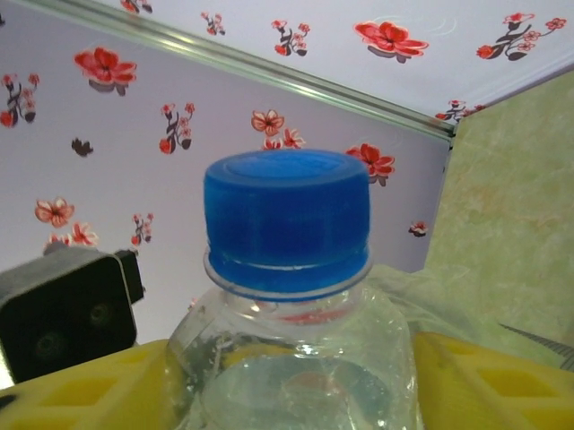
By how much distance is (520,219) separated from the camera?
0.504 meters

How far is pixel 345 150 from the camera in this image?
774 millimetres

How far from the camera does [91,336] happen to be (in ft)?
0.419

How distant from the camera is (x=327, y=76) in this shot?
0.721m

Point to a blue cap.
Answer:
[287,214]

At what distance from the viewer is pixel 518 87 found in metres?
0.573

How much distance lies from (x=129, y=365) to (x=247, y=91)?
2.394 feet

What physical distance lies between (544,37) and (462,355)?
558 mm

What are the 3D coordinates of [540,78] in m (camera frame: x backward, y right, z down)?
(-0.536, 0.390, -0.213)

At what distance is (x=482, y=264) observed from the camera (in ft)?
1.824

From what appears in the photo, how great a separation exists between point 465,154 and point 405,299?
0.552 metres

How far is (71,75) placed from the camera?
675mm

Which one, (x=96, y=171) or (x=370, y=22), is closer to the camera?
(x=370, y=22)

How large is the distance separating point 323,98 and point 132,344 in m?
0.704

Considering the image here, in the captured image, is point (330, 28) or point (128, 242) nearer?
point (330, 28)

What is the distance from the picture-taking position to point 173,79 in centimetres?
71.3

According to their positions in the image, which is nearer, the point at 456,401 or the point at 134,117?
the point at 456,401

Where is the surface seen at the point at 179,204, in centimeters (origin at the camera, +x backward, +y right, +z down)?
(-71.3, -22.4, -2.2)
